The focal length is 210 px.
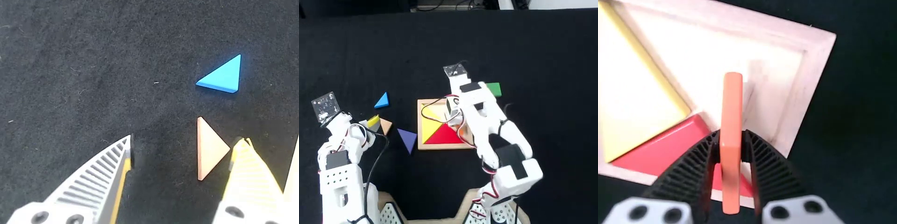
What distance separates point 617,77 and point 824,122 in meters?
0.127

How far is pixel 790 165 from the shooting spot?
97 mm

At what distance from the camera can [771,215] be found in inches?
2.91

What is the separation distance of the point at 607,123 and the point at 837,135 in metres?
0.147

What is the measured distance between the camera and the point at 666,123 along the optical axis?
135 mm

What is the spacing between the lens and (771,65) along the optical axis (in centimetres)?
11.8

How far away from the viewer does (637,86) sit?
0.126 meters

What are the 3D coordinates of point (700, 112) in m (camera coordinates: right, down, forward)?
(-0.028, 0.002, 0.134)

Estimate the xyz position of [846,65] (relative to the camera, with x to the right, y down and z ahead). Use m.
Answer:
(0.056, -0.024, 0.117)

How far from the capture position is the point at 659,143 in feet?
0.458

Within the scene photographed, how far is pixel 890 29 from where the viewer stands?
108 millimetres

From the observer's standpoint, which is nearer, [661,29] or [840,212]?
[661,29]

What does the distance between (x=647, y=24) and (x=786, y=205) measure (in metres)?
0.110

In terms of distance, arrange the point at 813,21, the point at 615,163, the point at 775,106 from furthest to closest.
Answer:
1. the point at 615,163
2. the point at 775,106
3. the point at 813,21

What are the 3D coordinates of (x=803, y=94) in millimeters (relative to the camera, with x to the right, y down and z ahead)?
(34, -8, 124)

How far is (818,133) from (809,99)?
25 millimetres

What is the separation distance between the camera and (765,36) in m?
0.112

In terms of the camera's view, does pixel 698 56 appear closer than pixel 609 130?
Yes

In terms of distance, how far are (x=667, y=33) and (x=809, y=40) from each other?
2.98 inches

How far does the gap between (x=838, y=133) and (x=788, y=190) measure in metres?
0.067

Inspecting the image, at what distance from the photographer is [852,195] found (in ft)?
0.510

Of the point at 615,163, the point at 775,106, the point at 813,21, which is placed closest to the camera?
the point at 813,21

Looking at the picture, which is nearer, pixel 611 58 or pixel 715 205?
pixel 611 58
